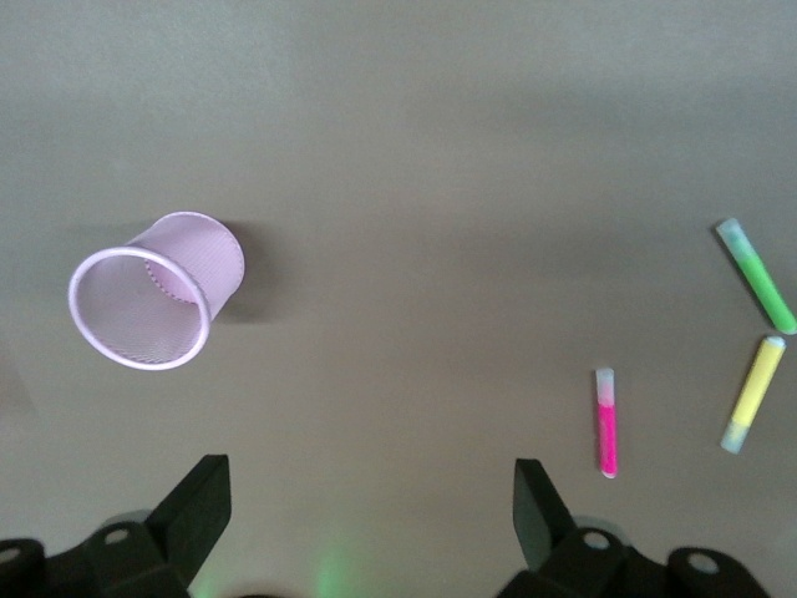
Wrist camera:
fingertips to the pink marker, forward component along the gripper's axis only, in inches?
=> 11.9
how much to nudge the hand left or right for the pink marker
[inches]
=> right by 8.3
